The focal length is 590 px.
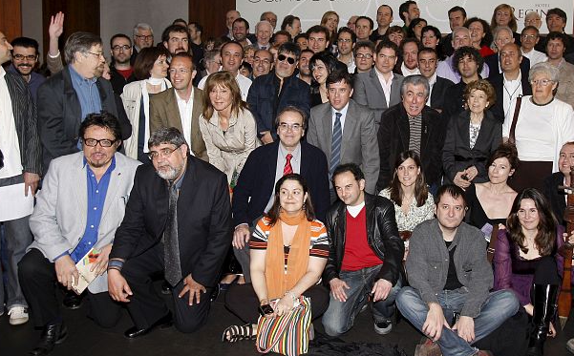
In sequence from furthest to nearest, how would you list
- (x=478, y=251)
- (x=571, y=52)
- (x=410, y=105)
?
(x=571, y=52) > (x=410, y=105) > (x=478, y=251)

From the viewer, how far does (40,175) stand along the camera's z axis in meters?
4.06

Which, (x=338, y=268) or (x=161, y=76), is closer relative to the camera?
(x=338, y=268)

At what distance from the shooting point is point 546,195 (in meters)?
4.30

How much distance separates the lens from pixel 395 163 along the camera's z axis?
426cm

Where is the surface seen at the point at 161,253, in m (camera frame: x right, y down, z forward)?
(-0.83, 0.50, 3.99)

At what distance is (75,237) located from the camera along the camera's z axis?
3805mm

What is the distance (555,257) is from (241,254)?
211cm

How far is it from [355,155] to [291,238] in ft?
3.79

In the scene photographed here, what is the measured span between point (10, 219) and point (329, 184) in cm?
219

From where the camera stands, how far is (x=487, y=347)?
11.2ft

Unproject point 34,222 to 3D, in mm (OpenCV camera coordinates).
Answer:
(-1562, 278, 3759)

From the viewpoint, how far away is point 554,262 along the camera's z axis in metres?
3.56

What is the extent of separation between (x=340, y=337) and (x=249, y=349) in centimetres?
61

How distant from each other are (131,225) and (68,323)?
0.85 meters

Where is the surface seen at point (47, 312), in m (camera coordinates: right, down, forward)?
(-1.43, 0.81, 3.62)

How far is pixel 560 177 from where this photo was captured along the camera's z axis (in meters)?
4.29

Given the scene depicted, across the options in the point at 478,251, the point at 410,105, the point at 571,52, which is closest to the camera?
the point at 478,251

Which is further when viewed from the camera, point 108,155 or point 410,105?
point 410,105

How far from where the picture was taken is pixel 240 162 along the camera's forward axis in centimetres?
476

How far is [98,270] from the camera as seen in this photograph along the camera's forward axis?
149 inches

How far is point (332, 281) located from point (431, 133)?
5.39 feet
